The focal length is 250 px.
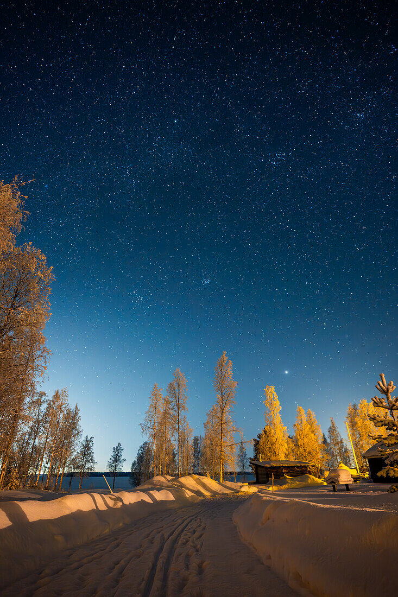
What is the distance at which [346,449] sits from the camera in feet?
215

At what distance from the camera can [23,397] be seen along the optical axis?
10.6 m

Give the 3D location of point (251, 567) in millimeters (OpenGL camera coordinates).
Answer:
(986, -5045, -4719)

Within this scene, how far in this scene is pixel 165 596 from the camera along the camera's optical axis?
3830 millimetres

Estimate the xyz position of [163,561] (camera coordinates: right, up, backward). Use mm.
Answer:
(-742, -5534, -5305)

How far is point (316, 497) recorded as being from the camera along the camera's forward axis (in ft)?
24.3

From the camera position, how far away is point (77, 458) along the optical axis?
34.9 m

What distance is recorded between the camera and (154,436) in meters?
30.5

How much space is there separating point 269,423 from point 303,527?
3526cm

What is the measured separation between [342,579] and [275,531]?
2698mm

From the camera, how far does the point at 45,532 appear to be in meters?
5.80

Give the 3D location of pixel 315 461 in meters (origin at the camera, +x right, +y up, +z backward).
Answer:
(17.02, -23.90, -36.94)

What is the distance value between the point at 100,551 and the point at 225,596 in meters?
3.93

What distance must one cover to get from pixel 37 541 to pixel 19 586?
1.69 metres

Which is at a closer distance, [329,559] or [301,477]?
[329,559]

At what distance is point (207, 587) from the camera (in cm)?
410

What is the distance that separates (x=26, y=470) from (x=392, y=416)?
26.6 m

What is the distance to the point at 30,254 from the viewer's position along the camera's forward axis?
37.8 ft

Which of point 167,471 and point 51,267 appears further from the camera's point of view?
point 167,471

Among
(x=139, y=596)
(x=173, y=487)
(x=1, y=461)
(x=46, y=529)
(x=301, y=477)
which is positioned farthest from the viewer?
(x=301, y=477)

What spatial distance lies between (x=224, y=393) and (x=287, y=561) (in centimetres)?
2591

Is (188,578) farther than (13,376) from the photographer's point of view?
No

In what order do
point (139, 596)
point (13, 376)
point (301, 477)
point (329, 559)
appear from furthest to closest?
point (301, 477)
point (13, 376)
point (139, 596)
point (329, 559)
